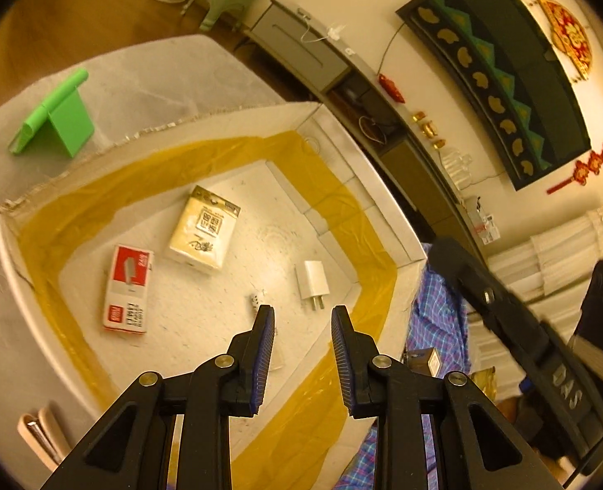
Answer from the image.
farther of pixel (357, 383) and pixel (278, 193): Pixel (278, 193).
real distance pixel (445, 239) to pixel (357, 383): 0.08 metres.
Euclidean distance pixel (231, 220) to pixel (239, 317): 0.10 metres.
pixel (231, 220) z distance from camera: 0.25 metres.
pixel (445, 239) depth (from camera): 0.11 metres.
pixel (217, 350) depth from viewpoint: 0.21 metres.
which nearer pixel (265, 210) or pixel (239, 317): Pixel (239, 317).
